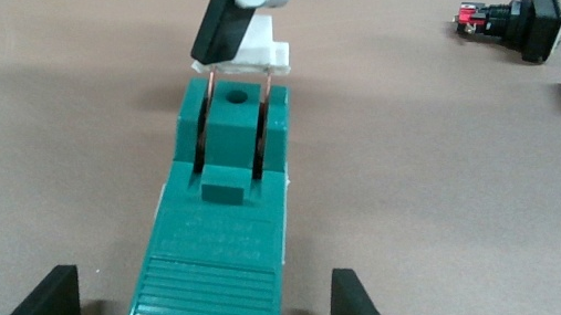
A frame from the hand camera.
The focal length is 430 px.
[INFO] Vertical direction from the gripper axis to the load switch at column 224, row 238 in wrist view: up
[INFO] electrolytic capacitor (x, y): electrolytic capacitor not visible
